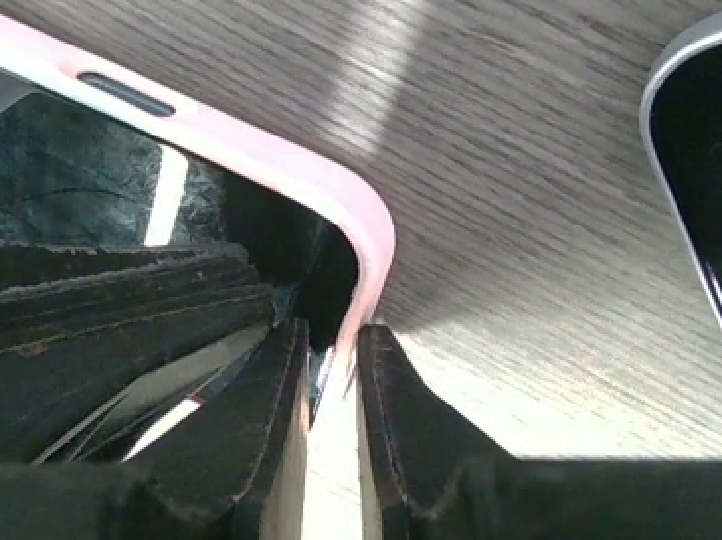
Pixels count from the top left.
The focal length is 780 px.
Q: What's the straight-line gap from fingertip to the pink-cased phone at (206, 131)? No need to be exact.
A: roughly 5 centimetres
